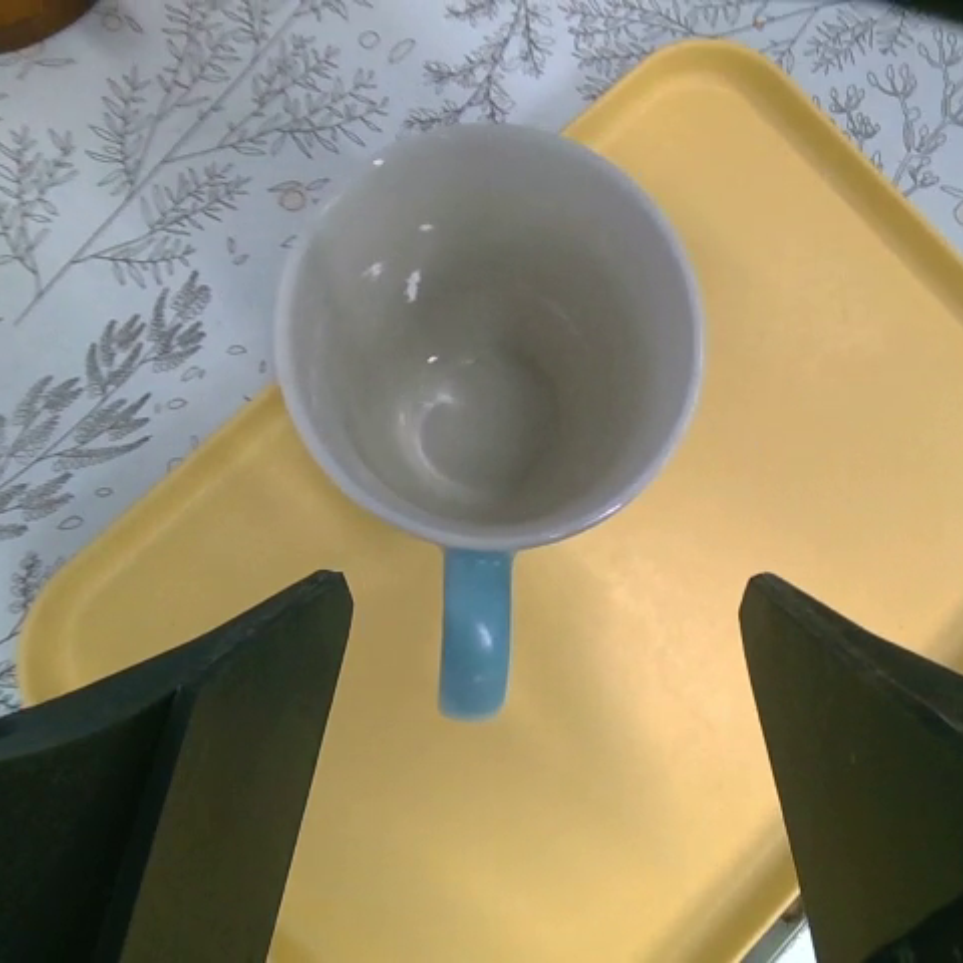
Prompt: How wide is the light blue handle, so I know how far to open the claw (mm)?
Response: 12 mm.

Prompt: Which is at a greater distance from the camera, the yellow tray or the light blue handle?
Options: the yellow tray | the light blue handle
Response: the yellow tray

Prompt: Roughly how far is the yellow tray seen at (819,502) from the light blue handle seen at (476,632) in the actual scene?
Options: 42 mm | 79 mm | 276 mm | 148 mm
Response: 148 mm

